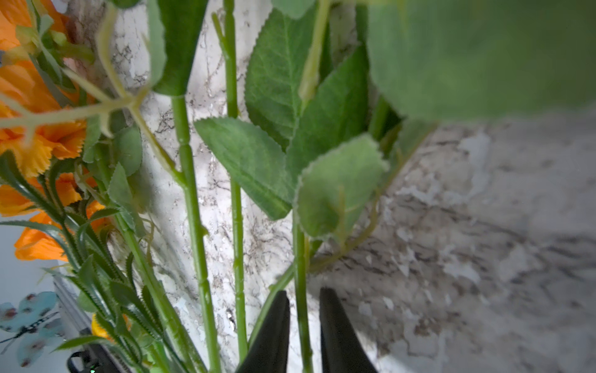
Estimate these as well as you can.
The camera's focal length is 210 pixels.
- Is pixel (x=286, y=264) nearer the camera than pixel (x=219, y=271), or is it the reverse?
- Pixel (x=286, y=264).
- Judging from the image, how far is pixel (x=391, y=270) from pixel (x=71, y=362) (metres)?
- ~0.531 metres.
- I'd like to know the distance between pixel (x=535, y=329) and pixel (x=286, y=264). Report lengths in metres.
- ~0.090 metres.
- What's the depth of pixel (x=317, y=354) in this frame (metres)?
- ~0.107 metres.
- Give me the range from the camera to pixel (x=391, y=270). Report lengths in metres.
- ~0.081 metres.
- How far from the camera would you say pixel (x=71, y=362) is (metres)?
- ~0.335 metres.
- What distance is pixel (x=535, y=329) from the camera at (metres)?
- ~0.062 metres.
